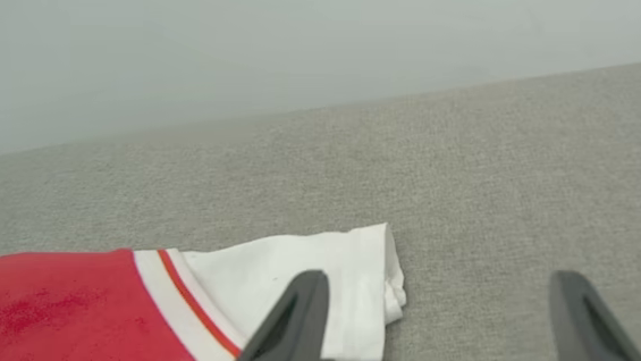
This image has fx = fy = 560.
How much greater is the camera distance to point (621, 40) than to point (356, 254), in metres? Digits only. 0.299
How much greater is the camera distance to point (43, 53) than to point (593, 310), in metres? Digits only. 0.535
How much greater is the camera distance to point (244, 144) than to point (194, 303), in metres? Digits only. 0.168
